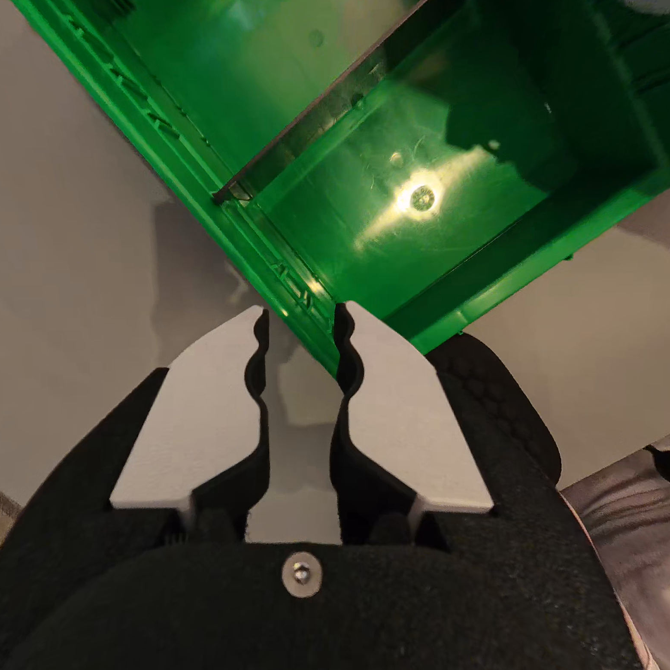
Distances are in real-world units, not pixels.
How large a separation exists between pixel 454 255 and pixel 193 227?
191 millimetres

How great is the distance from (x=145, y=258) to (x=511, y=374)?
0.966 ft

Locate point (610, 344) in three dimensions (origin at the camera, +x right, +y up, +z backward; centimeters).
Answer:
(21.2, -0.7, -28.9)

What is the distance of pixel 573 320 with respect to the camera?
28.1 centimetres

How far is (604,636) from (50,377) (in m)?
0.353

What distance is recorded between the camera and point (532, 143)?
23.9cm

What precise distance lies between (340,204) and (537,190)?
0.134 meters

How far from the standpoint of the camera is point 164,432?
72 mm

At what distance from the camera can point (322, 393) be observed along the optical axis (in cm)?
28.9

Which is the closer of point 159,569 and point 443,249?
point 159,569

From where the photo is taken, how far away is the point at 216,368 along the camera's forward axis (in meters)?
0.091

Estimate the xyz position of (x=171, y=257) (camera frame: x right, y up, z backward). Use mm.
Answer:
(-123, 58, -248)

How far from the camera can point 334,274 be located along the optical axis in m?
0.258

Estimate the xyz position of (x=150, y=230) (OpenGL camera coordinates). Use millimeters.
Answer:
(-136, 76, -241)

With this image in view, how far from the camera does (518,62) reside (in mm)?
224

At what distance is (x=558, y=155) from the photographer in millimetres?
242

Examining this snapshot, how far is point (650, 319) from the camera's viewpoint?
0.931 feet

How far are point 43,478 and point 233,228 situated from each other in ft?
1.049

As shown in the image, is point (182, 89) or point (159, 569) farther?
point (182, 89)
